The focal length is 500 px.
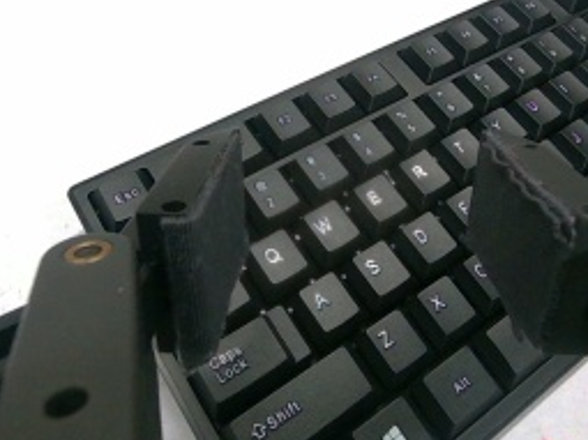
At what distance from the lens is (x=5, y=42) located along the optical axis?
205 mm

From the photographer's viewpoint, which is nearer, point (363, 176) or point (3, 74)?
point (363, 176)

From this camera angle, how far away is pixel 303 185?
0.159 meters

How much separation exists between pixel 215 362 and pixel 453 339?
0.216 feet

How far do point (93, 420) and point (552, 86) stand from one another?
191 millimetres

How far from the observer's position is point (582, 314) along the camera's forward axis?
7.9cm

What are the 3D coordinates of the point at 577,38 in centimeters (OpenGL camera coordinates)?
(11.6, 7.5, -19.6)

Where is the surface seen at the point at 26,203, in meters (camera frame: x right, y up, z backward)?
(-0.088, 0.005, -0.172)

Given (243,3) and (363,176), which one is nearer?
(363,176)

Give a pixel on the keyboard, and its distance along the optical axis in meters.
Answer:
(549, 88), 0.184 meters

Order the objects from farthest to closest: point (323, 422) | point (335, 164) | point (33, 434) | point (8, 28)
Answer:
point (8, 28) → point (335, 164) → point (323, 422) → point (33, 434)

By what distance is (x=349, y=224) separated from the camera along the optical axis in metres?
0.151

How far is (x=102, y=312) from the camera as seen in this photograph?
0.067m

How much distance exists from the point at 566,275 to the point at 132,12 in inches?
8.07

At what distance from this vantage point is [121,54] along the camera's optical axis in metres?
0.206

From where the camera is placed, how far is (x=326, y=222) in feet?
0.495

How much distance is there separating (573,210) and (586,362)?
10.6 centimetres

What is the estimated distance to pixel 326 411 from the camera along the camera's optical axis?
0.127 meters
